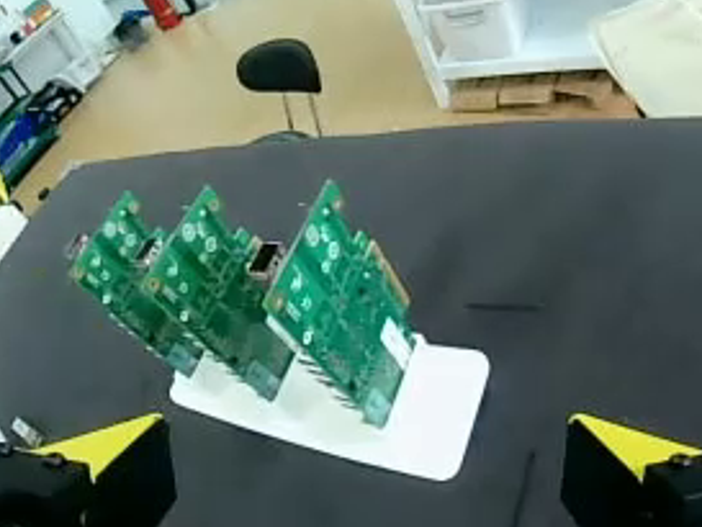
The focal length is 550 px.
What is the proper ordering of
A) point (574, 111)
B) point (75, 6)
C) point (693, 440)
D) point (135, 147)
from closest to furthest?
point (693, 440) → point (574, 111) → point (135, 147) → point (75, 6)

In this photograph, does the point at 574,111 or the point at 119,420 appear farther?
the point at 574,111

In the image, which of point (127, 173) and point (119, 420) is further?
point (127, 173)

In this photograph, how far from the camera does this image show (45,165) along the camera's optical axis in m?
3.217

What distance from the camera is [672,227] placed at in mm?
300

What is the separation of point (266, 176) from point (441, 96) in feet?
4.421

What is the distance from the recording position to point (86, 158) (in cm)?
295.3

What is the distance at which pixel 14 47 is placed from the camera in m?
3.538

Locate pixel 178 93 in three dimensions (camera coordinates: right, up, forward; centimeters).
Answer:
(-100.2, 96.2, 291.1)

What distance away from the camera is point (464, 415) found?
28.6 centimetres

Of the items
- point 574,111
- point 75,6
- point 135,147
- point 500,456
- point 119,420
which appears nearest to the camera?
point 500,456

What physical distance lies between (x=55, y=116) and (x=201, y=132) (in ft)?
6.439

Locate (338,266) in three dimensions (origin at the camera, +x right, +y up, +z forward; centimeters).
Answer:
(-0.6, -0.1, 23.5)

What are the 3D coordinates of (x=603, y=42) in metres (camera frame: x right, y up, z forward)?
(0.531, 0.468, 0.994)

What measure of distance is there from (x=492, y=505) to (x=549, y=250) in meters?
0.166

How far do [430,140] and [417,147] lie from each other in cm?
1.4

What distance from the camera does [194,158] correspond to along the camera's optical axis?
2.063ft

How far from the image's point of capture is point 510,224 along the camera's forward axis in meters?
0.362

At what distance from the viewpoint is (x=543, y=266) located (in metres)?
0.328

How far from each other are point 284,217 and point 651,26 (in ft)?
3.135

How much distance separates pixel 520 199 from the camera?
372 mm

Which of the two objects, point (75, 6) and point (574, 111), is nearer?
point (574, 111)

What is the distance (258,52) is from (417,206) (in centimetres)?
99.4
